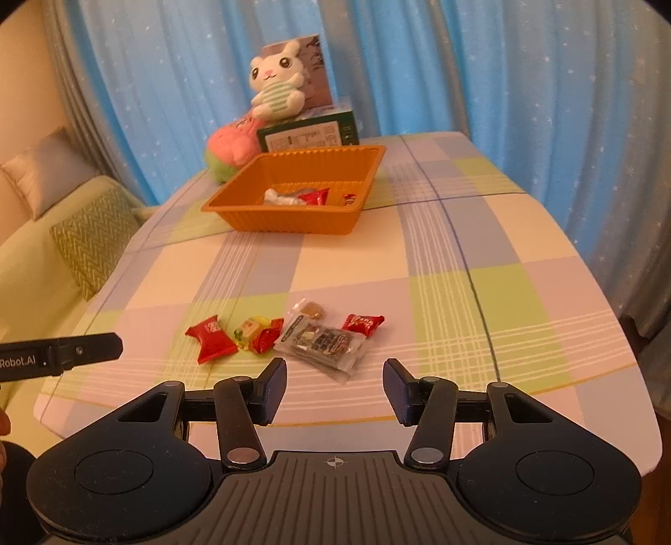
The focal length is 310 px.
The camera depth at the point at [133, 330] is 39 cm.
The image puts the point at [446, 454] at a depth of 6 cm.
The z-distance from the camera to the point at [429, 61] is 66 cm.
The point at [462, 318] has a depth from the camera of 30 cm.
